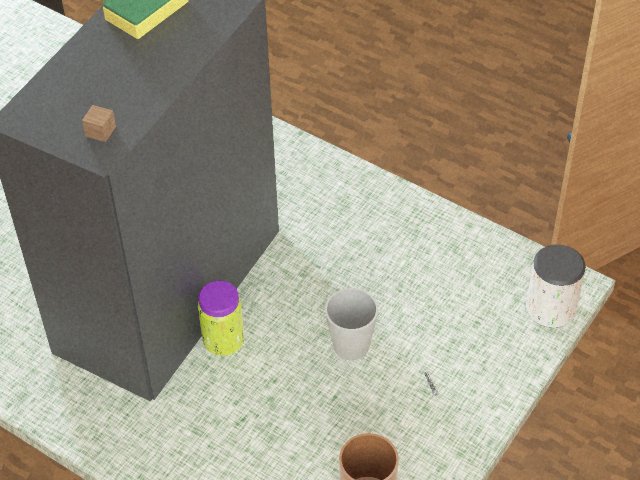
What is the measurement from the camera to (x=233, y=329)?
1.94 meters

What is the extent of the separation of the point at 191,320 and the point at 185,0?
1.529ft

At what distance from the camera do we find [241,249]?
2.02m

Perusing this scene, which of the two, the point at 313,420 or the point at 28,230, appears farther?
the point at 313,420

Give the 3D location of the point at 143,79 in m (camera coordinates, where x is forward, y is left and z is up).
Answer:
(1.670, 0.215, 0.195)

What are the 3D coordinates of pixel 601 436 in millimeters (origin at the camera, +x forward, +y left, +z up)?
(2757, -566, -395)

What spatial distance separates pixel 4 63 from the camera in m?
2.38

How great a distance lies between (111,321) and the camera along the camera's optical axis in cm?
182.1

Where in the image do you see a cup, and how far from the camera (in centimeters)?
(351, 316), 198.5 centimeters

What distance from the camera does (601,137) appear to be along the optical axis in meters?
2.64

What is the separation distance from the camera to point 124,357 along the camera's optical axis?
1879 millimetres

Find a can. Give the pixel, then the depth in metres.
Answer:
[555, 285], 1.927 metres

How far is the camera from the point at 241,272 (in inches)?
80.88

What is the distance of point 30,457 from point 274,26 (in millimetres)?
1347

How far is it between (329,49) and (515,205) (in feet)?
2.22

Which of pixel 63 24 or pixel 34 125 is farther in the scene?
pixel 63 24

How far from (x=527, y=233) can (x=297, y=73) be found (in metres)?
0.74

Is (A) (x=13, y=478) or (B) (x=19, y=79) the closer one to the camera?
(B) (x=19, y=79)

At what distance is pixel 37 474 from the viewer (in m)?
2.72
